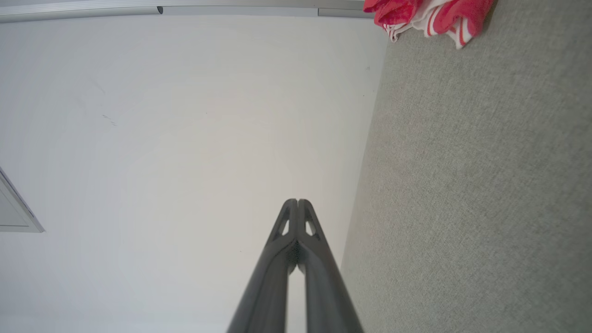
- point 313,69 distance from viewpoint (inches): 22.2
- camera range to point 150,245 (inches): 30.5
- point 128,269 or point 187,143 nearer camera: point 187,143
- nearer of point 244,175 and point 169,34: point 169,34
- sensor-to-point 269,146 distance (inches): 25.6
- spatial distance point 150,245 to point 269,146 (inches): 21.5
